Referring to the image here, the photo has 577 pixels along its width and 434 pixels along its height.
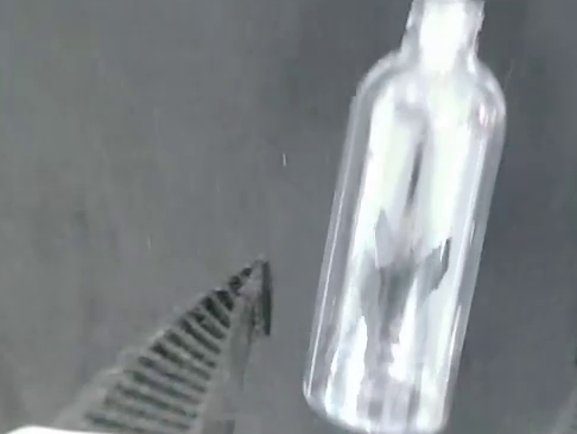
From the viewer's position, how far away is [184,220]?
0.586 feet

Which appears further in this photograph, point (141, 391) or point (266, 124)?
point (266, 124)

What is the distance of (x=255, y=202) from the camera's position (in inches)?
6.87

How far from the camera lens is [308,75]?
0.167 meters

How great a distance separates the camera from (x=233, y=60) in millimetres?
170

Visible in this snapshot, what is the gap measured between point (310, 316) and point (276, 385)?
26 millimetres

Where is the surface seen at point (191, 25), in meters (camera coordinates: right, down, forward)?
(-0.030, -0.060, 0.170)

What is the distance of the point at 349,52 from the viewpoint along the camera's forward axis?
0.165 meters

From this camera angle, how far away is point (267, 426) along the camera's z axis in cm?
18.3

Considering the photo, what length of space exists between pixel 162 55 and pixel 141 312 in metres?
0.085

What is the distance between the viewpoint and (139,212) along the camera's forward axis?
18.0 centimetres

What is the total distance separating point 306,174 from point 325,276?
34 mm

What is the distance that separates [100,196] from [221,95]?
53 millimetres

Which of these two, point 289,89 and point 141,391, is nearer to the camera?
point 141,391

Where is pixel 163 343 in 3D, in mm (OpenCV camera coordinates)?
(-23, 23, 102)

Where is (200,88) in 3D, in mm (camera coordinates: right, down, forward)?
(-28, -41, 172)

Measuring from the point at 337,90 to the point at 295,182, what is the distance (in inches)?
1.25

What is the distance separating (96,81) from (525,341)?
0.160 meters

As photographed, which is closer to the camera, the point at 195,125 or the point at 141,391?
the point at 141,391

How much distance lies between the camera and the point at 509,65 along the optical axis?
0.159 metres

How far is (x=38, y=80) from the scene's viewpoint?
18.0 centimetres
